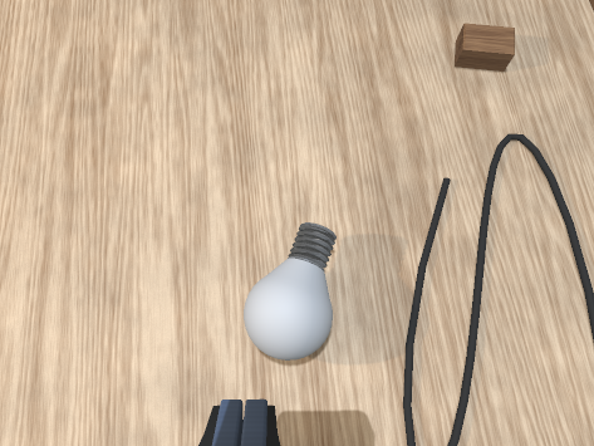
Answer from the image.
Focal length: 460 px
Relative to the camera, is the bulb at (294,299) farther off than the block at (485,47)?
nope
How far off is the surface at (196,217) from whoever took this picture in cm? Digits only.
33.7
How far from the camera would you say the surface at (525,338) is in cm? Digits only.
31.1
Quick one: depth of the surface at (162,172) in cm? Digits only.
35.0
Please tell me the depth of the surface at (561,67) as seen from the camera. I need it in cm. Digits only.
39.0
